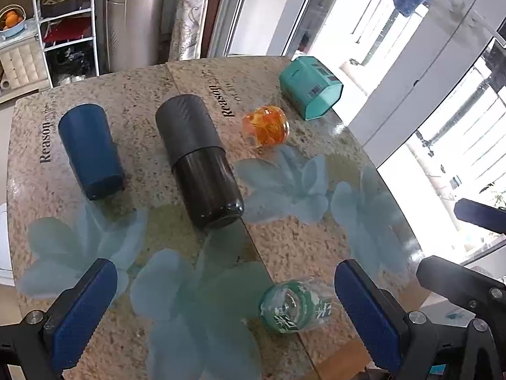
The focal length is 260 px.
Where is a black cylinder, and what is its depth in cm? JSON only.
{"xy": [200, 167], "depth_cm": 29.8}
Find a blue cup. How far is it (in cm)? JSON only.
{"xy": [82, 127], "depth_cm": 28.7}
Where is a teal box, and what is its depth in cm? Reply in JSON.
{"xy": [309, 85], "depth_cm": 42.6}
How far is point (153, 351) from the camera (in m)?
0.24
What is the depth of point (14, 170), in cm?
30.0
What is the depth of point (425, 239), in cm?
142.4
